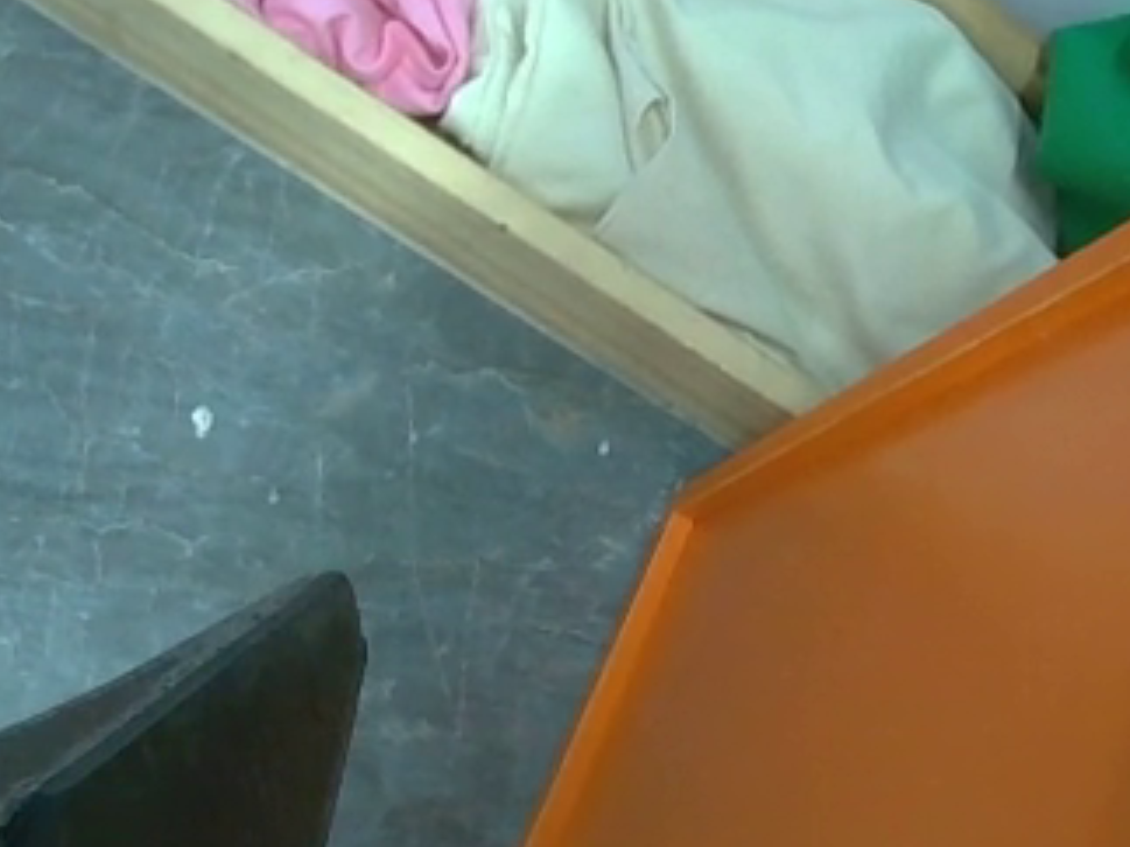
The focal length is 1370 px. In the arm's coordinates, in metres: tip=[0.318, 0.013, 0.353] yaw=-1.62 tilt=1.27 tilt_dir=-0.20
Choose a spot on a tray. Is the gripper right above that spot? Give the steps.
Tray: pixel (155, 36)
Where the gripper would land: (274, 811)
Gap right in the picture ≈ -0.073 m
Gap up in the picture ≈ 0.248 m
Picture right, in the arm's axes = (cos(yaw), sin(yaw)) = (cos(-1.62), sin(-1.62)) = (-0.049, -0.999)
Picture up, in the arm's axes = (-sin(yaw), cos(yaw)) = (0.999, -0.049)
Move = gap right × picture right + gap up × picture up = -0.073 × (-0.049, -0.999) + 0.248 × (0.999, -0.049) = (0.251, 0.061) m
Goal = tip + move = (0.318, 0.013) + (0.251, 0.061) = (0.569, 0.074) m
Length of the move = √(0.251² + 0.061²) = 0.258 m
Lined up (within 0.02 m)? 0.258 ≥ 0.02, so no
